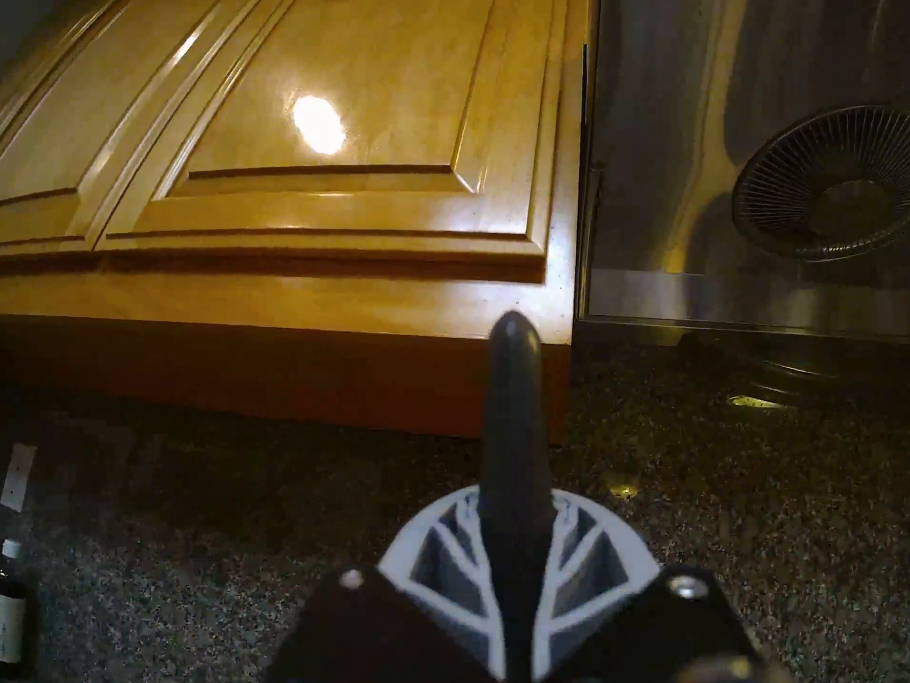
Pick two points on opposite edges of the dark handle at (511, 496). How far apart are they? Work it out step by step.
Real size ≈ 1.6 cm
Opposite edges: (479, 499), (551, 493)
Size in the image = √((551 − 479)² + (499 − 493)²) = 72 px
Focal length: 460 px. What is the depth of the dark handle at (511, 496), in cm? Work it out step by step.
Distance from the camera = focal length × real size / size in the image = 460 × 1.6 / 72 = 10.2 cm
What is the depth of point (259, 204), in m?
0.36
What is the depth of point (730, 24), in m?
0.30
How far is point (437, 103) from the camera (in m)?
0.39
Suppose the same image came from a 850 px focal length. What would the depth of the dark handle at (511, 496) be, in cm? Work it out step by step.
Distance from the camera = focal length × real size / size in the image = 850 × 1.6 / 72 = 18.9 cm
